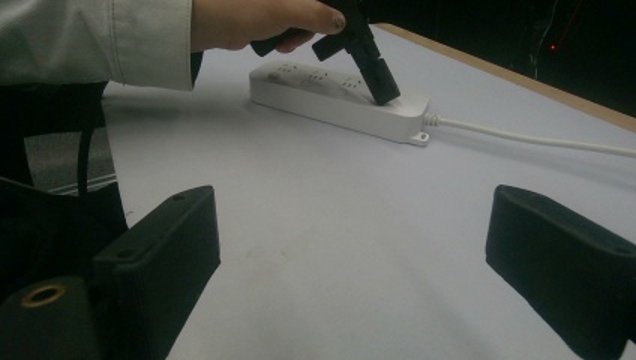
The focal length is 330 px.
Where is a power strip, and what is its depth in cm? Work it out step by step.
Position in the image: (326, 95)
Edges: (251, 74), (422, 121)
Size in the image = sqrt((422 - 251)^2 + (121 - 74)^2) = 177 px
Actual size ≈ 19.7 cm
Depth = focal length * actual size / size in the image = 330 * 19.7 / 177 = 36.7 cm
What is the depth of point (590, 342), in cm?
6.8
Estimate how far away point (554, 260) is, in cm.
7.5
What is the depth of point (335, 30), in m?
0.28
